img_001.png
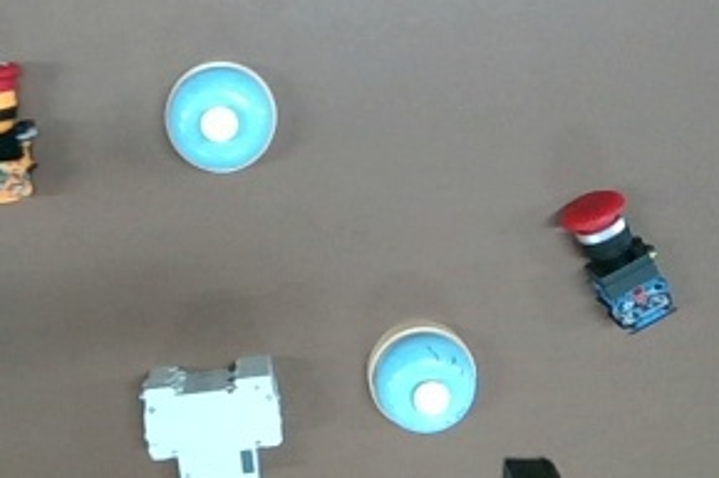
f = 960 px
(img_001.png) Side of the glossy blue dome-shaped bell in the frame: left.
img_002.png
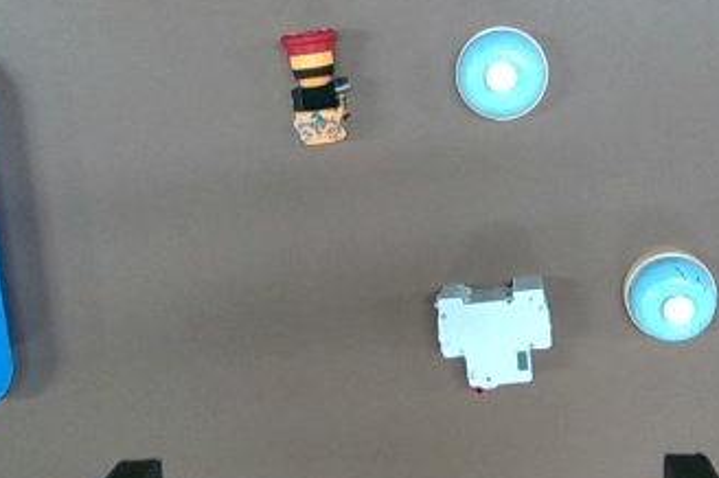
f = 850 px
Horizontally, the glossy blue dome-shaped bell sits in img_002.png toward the right.
